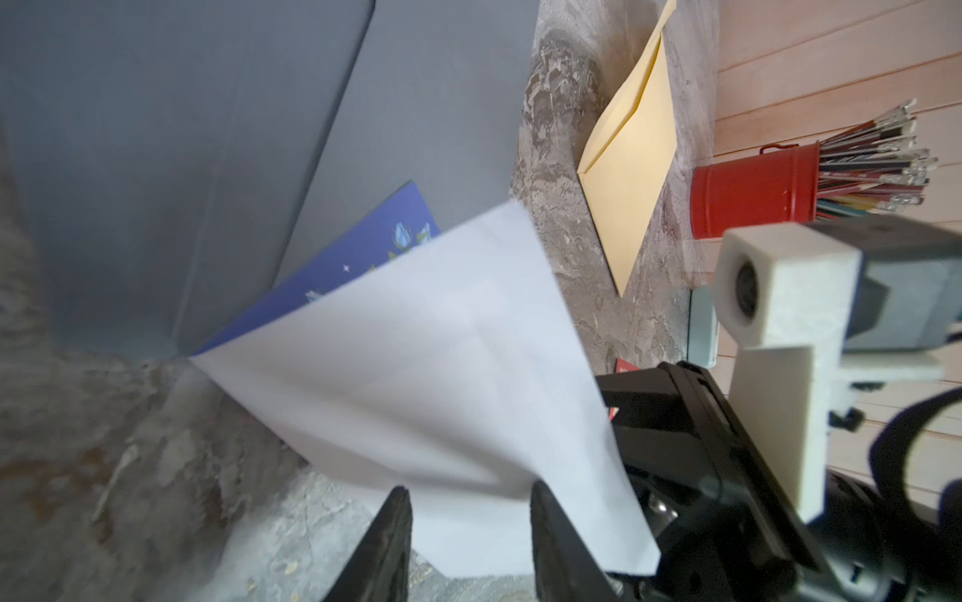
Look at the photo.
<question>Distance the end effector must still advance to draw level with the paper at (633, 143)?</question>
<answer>around 23.7 centimetres</answer>
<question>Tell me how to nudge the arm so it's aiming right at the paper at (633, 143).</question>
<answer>13.0 centimetres to the right, then 7.6 centimetres up</answer>
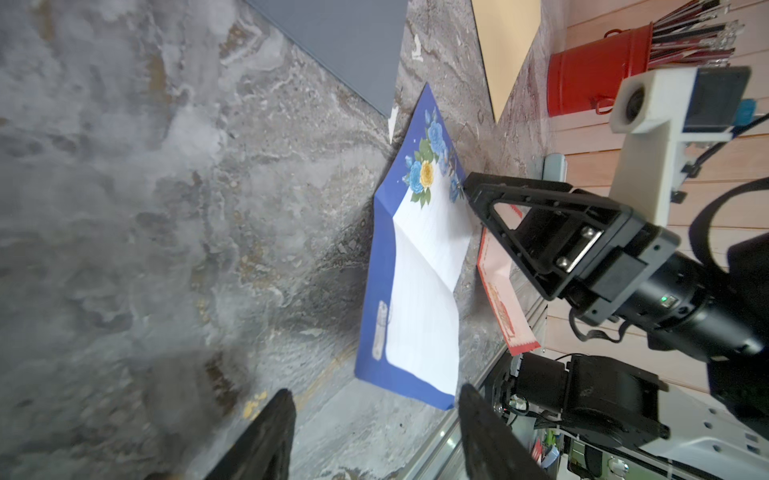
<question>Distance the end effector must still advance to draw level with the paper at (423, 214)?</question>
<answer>around 10.5 centimetres</answer>
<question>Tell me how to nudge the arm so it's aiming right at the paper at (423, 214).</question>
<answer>3.0 centimetres to the right, then 2.5 centimetres up</answer>
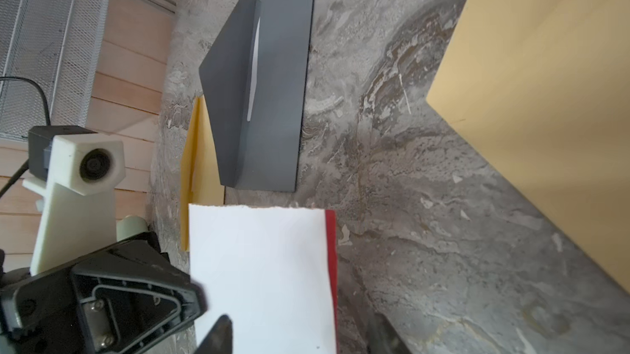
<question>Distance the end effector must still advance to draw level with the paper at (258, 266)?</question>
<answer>around 3.5 centimetres</answer>
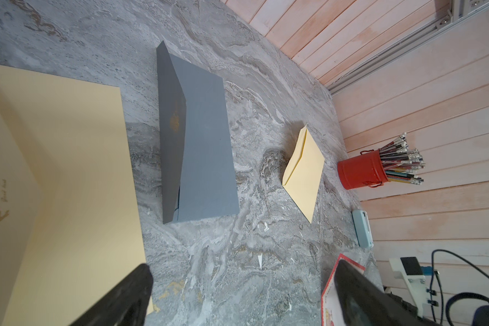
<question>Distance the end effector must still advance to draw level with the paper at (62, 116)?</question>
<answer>around 10.6 centimetres</answer>
